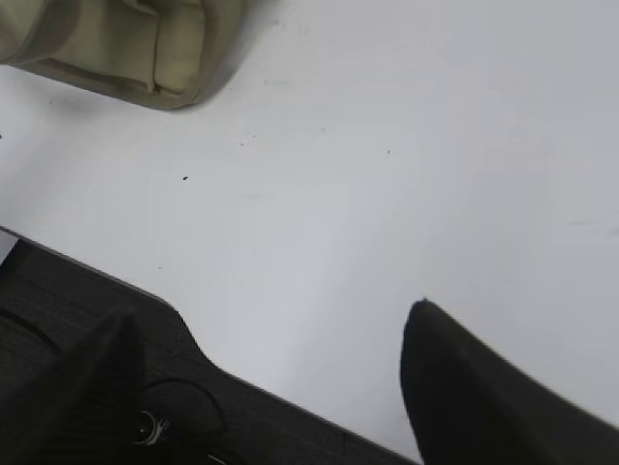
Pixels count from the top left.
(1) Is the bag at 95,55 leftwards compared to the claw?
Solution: Yes
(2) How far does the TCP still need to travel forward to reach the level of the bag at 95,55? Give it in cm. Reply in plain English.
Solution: 28 centimeters from the fingertips.
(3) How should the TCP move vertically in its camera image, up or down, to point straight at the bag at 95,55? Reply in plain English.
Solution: Go up to aim at the bag at 95,55.
